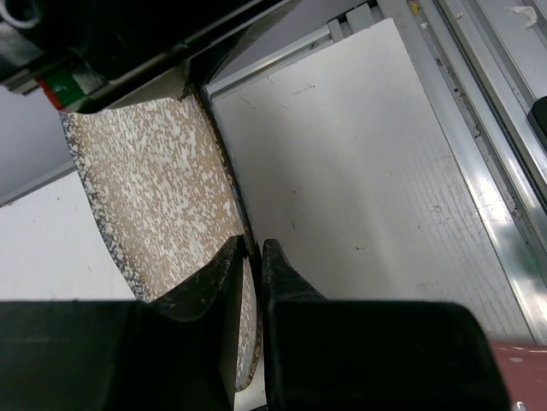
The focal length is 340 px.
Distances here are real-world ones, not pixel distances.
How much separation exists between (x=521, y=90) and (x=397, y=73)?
0.285ft

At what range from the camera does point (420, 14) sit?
291 mm

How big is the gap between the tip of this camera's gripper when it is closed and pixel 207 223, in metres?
0.04

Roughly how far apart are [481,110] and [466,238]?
10.3 cm

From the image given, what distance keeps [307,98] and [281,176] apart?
0.242 ft

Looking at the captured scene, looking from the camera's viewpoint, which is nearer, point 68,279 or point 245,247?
point 245,247

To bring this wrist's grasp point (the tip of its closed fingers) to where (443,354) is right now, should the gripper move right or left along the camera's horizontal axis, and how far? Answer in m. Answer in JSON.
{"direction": "right", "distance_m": 0.022}

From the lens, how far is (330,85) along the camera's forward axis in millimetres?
292

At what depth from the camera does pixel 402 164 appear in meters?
0.26

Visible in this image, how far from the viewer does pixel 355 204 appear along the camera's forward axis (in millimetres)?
262

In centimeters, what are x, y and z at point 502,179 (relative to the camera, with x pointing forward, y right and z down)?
(23.9, 16.9, -2.1)

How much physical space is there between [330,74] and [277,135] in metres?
0.07

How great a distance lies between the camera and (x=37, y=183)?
457 mm

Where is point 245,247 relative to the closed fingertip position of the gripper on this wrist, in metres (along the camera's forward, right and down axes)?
(-0.012, -0.003, -0.001)

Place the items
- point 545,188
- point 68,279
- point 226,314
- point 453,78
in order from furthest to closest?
1. point 68,279
2. point 453,78
3. point 545,188
4. point 226,314

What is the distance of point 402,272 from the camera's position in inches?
9.42

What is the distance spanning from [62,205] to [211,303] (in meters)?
0.40

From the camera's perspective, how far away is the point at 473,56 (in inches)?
10.06

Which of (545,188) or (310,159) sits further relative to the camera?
(310,159)

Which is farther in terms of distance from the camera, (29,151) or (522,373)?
(29,151)

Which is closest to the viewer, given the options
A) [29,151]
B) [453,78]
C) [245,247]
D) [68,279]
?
[245,247]

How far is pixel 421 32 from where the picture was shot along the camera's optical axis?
28.6cm

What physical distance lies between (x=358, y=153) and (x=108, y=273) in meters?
0.27

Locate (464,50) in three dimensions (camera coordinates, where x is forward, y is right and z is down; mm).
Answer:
(266, 158, -126)

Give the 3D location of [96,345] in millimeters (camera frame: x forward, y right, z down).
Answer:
(32, -16, 13)

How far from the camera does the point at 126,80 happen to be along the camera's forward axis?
5.6 cm

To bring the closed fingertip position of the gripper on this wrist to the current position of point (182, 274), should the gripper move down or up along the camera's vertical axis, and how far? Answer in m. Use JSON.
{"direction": "down", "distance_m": 0.024}
